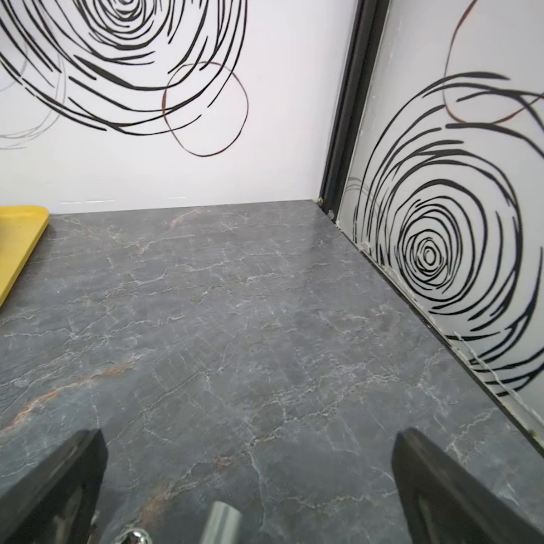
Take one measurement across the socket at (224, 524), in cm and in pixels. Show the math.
Actual size ≈ 1.7 cm
Edges: (207, 522), (239, 527)
Size in pixels = sqrt((239 - 207)^2 + (527 - 522)^2) = 32 px
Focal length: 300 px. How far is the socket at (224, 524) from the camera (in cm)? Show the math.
Distance = focal length * actual size / size in pixels = 300 * 1.7 / 32 = 15.9 cm
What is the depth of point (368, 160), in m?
0.46
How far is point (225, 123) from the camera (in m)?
0.45
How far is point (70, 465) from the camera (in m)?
0.08
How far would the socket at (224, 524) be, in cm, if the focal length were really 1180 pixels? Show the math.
Distance = focal length * actual size / size in pixels = 1180 * 1.7 / 32 = 62.7 cm
